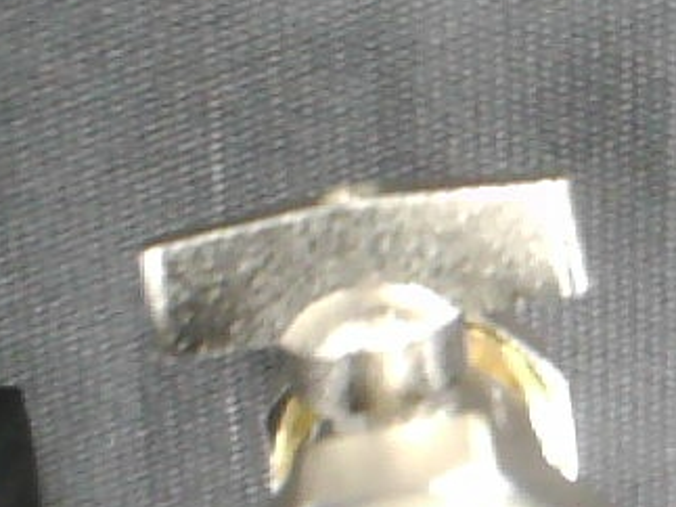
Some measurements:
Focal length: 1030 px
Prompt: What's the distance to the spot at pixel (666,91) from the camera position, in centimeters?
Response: about 14 cm

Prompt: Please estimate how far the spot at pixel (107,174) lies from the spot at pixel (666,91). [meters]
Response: about 0.08 m

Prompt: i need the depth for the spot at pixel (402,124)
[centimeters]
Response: about 15 cm

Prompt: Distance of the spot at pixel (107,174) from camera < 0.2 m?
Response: yes

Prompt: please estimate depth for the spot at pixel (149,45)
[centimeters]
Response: about 14 cm

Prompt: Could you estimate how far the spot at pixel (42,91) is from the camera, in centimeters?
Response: about 14 cm

